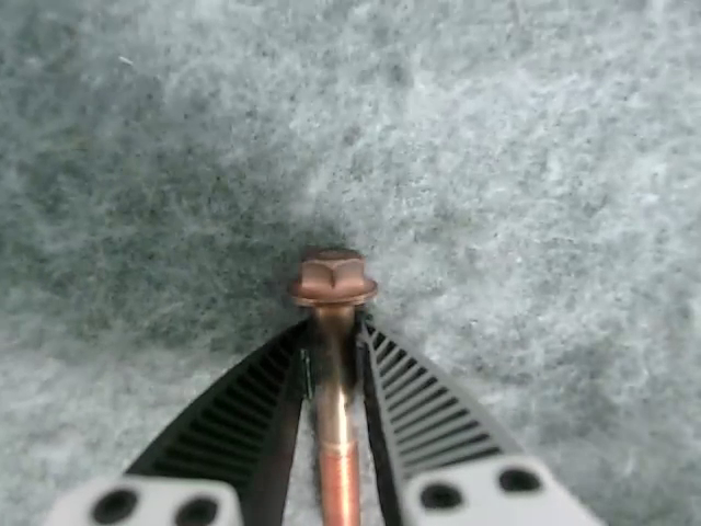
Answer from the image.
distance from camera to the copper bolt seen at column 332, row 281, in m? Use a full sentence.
In this image, the depth of the copper bolt seen at column 332, row 281 is roughly 0.108 metres.
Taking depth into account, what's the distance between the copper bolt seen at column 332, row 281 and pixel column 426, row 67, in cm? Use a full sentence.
distance from the copper bolt seen at column 332, row 281 to pixel column 426, row 67 is roughly 5.6 centimetres
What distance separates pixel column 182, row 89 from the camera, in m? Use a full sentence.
The distance between the lens and pixel column 182, row 89 is 0.115 metres.
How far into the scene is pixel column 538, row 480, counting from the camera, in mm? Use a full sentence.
Pixel column 538, row 480 has a depth from the camera of 74 millimetres.
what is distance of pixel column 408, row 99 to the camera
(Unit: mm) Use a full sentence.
The camera sees pixel column 408, row 99 at a depth of 118 millimetres.
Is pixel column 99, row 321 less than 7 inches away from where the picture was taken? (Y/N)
Y
